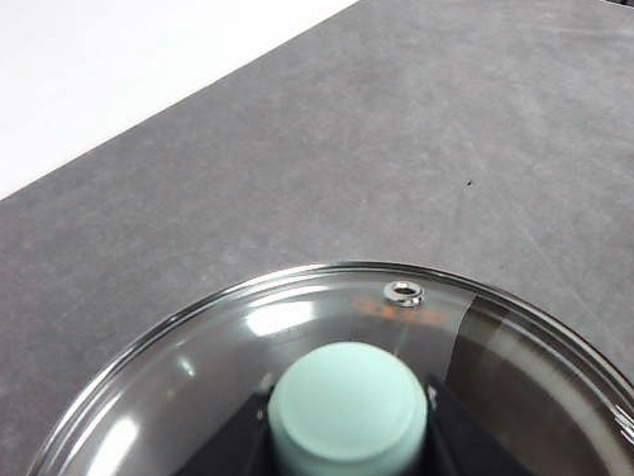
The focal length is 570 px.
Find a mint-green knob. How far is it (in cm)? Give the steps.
Position in the image: (348, 403)
Edge pixels: (270, 422), (424, 422)
Span in pixels = 424 - 270 = 154 px
Physical span: about 2.7 cm
Distance = focal length * physical span / span in pixels = 570 * 2.7 / 154 = 10.0 cm
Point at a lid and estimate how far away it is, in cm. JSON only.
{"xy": [557, 405], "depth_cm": 15.1}
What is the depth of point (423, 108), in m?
0.521
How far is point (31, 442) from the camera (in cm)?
30.9
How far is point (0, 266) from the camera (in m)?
0.405
